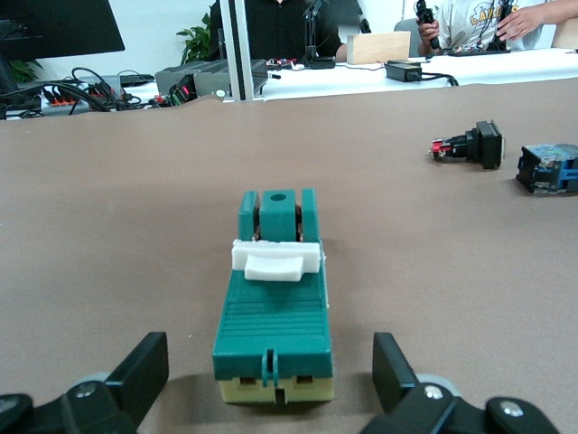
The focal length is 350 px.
shift to point the jaws at the load switch (centimeters; use signs: + is left and up) ... (0, 3)
tool-frame move to the white toggle (centimeters; use signs: + is left and up and forward) ... (0, 4, 0)
distance camera to the load switch (centimeters) ... 15
